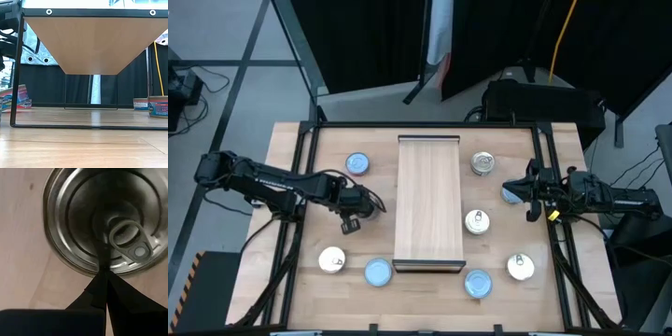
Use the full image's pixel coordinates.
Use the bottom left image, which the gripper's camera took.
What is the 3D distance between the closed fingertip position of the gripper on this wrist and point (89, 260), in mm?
40

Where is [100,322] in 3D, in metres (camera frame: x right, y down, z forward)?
(0.004, 0.017, 0.036)

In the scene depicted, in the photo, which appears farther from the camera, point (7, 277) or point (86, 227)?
point (7, 277)

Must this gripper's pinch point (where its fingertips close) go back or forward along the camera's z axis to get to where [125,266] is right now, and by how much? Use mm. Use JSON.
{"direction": "forward", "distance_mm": 34}

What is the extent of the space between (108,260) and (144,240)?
0.124 feet

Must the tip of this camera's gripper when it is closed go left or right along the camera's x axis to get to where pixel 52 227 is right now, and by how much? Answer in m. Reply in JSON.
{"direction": "left", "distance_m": 0.044}

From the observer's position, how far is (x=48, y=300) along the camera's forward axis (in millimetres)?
161

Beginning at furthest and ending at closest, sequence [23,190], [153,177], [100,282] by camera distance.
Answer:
[23,190] > [153,177] > [100,282]

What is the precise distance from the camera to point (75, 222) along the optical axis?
0.457ft

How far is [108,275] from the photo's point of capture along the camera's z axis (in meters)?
0.097

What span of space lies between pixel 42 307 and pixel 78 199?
0.118m

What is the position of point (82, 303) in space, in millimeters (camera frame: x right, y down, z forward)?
(0, 21, 62)

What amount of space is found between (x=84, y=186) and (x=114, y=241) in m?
0.054

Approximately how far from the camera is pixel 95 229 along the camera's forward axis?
0.138 m

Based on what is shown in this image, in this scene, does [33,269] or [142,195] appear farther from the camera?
[33,269]

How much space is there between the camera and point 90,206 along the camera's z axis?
13.4 cm

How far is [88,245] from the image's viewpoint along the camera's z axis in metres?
0.142

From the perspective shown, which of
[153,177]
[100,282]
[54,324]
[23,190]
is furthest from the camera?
[23,190]

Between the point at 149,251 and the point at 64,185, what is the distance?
0.096 metres

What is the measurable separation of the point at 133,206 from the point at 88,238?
49 mm

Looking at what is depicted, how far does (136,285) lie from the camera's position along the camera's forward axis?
14.9 cm

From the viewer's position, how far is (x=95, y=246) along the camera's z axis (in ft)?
0.464

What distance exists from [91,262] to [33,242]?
2.37 inches

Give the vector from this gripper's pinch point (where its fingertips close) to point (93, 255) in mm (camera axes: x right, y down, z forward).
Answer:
(-6, -17, 35)

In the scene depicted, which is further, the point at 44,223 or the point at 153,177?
the point at 44,223

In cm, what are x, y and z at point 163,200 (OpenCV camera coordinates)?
(6.8, -4.5, 12.6)

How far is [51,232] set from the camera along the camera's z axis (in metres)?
0.145
